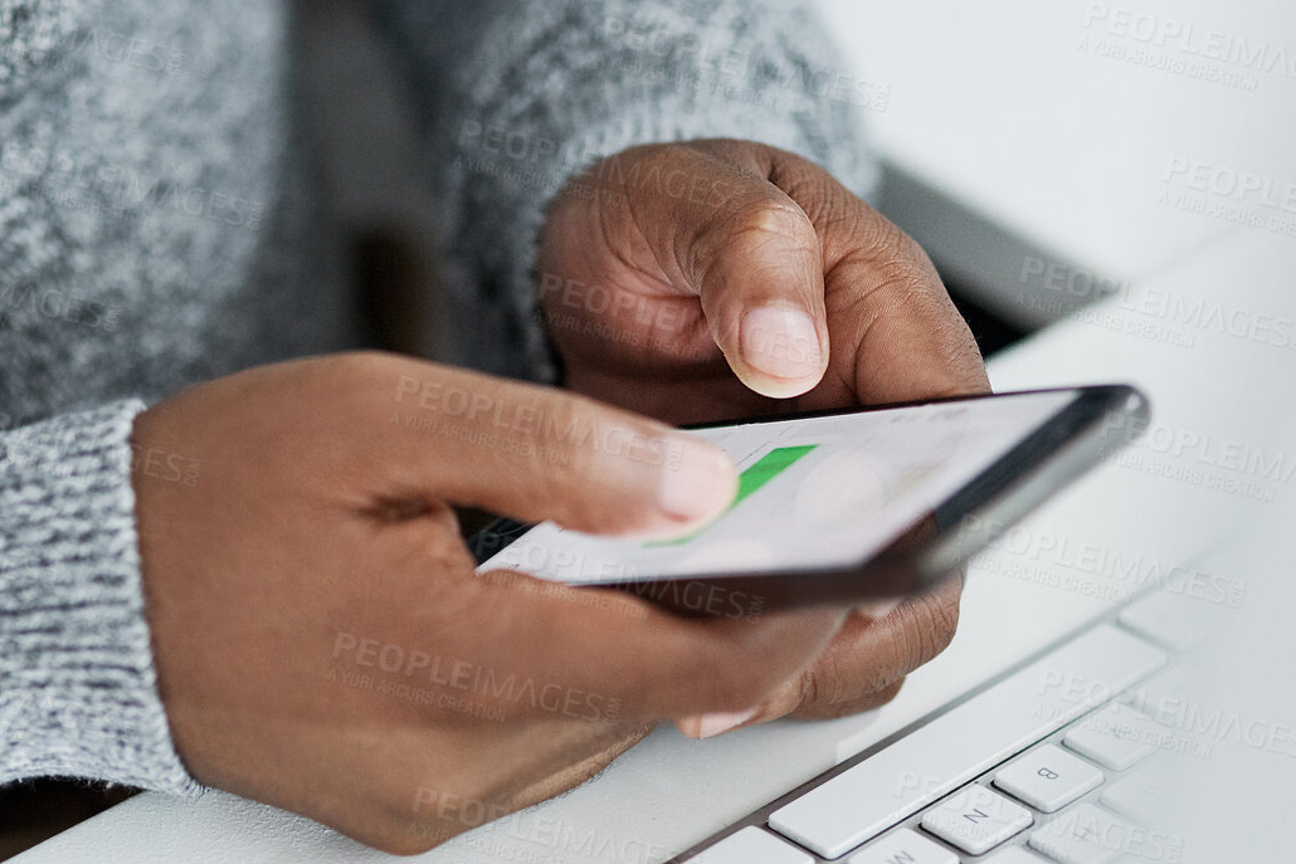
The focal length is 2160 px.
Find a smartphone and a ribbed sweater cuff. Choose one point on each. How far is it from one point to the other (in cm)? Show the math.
Smartphone: pixel (847, 503), depth ≈ 39.7 cm
Ribbed sweater cuff: pixel (4, 625), depth ≈ 40.7 cm
Offset in the image plane ≈ 15.9 cm
Depth offset = 40.7 - 39.7 = 1.0 cm
Straight-line distance = √(offset in the image plane² + depth offset²) = √(15.9² + 1.0²) = 15.9 cm
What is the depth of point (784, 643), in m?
0.38
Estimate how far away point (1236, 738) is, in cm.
41.2
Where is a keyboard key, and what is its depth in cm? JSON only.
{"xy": [956, 745], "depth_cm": 43.0}
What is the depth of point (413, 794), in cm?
41.0
